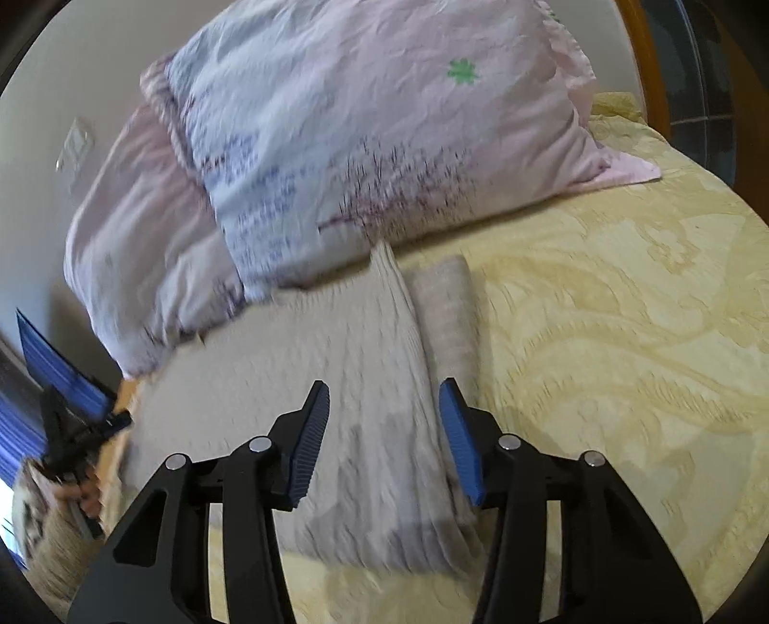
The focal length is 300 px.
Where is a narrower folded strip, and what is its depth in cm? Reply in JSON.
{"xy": [446, 307], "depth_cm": 18.0}
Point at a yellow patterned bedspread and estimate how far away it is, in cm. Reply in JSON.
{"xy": [625, 313], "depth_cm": 13.3}
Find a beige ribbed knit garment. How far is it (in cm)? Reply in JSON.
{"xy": [298, 364], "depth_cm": 23.6}
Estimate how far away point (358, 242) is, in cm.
25.7
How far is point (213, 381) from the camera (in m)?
0.294
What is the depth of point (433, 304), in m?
0.187
